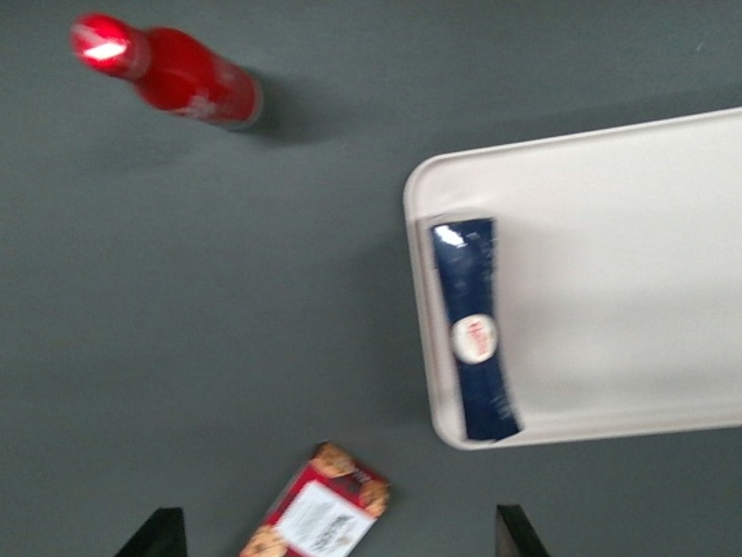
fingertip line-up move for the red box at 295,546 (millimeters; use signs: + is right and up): (-63, -203)
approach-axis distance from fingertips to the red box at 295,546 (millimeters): 313
